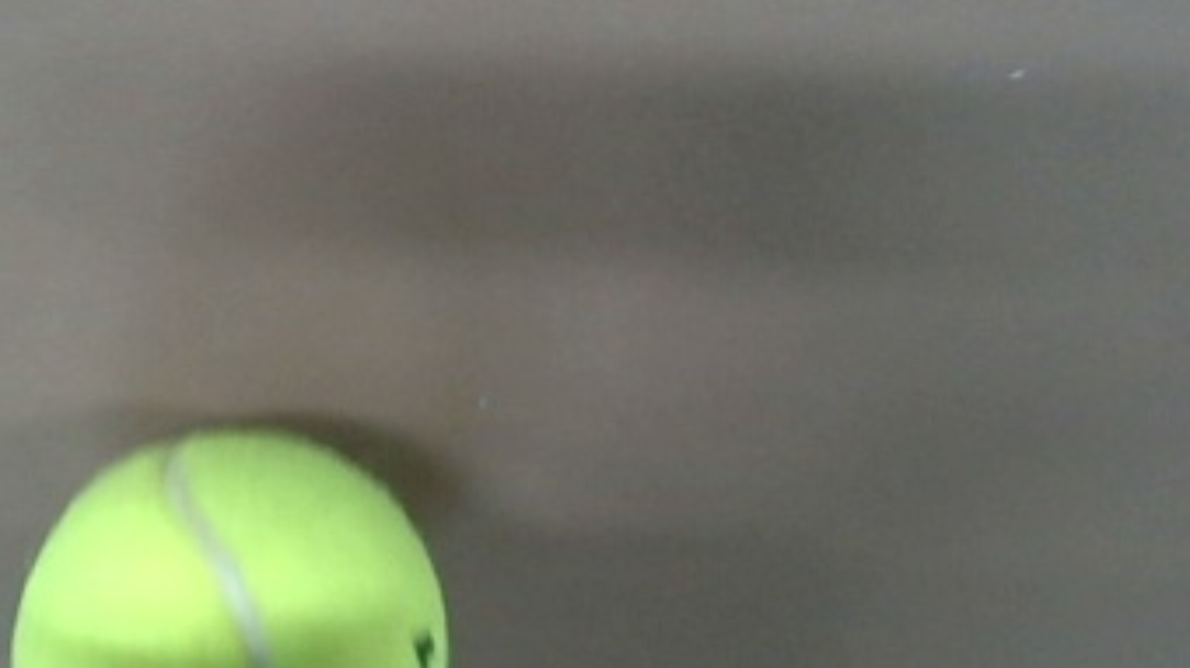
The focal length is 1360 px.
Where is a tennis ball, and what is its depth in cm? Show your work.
Location: (229, 659)
Opposite edges: (12, 657), (446, 657)
Size in the image = 446 − 12 = 434 px
True size ≈ 5.8 cm
Distance = focal length × true size ÷ size in the image = 1360 × 5.8 ÷ 434 = 18.2 cm
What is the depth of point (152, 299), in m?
0.195
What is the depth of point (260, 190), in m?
0.190
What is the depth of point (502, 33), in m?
0.183
